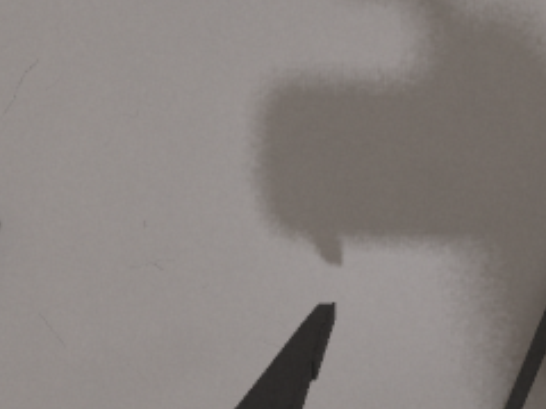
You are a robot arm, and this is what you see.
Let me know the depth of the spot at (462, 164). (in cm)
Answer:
approx. 18.0 cm
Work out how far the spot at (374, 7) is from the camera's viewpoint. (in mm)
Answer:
approx. 177 mm
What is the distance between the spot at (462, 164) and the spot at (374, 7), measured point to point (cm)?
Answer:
approx. 5.7 cm
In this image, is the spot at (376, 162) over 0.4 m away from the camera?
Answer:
no
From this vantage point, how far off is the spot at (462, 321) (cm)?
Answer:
approx. 18.9 cm
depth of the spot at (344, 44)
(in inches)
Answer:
approx. 7.1 in
